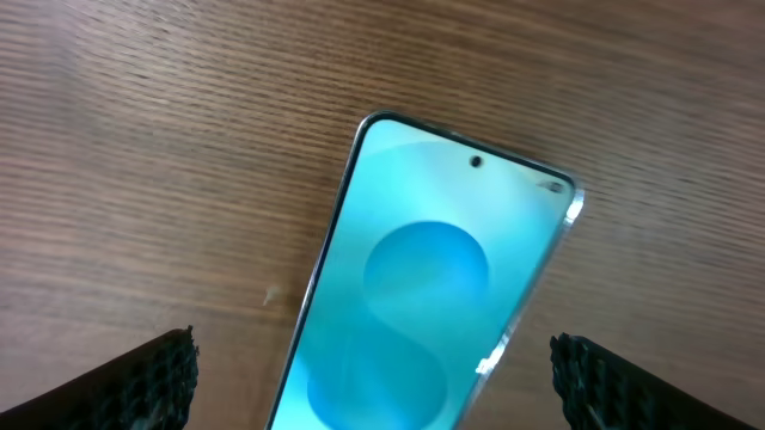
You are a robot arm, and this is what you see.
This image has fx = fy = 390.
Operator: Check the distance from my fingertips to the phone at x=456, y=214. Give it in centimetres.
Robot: 4.8
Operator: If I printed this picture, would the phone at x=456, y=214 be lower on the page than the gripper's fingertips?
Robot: no
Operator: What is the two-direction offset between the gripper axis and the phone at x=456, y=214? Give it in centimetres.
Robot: 2.3 to the right; 2.0 up
